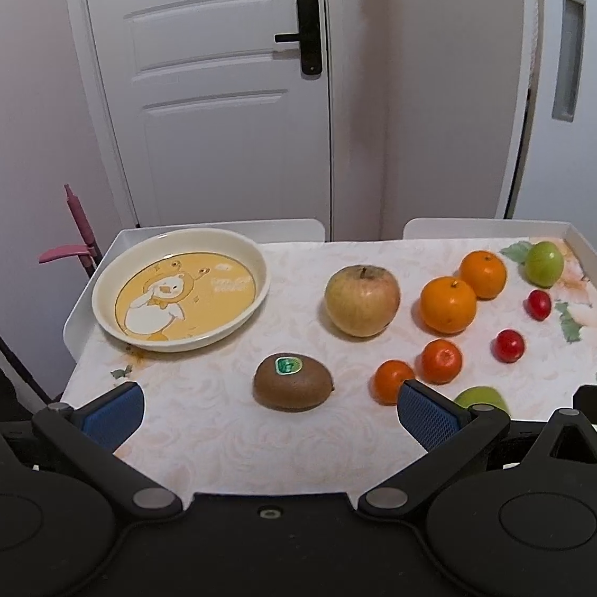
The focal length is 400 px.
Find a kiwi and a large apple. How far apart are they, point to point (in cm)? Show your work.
Kiwi: pixel (289, 380), depth ≈ 30.8 cm
Large apple: pixel (362, 294), depth ≈ 34.4 cm
Gap across the image ≈ 9.5 cm
Depth gap = 34.4 - 30.8 = 3.6 cm
Distance = √(gap across the image² + depth gap²) = √(9.5² + 3.6²) = 10.2 cm
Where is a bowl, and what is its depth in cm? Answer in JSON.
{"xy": [180, 290], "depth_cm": 44.7}
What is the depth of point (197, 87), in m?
1.15
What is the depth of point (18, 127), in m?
0.81
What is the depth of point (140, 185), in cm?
138.4
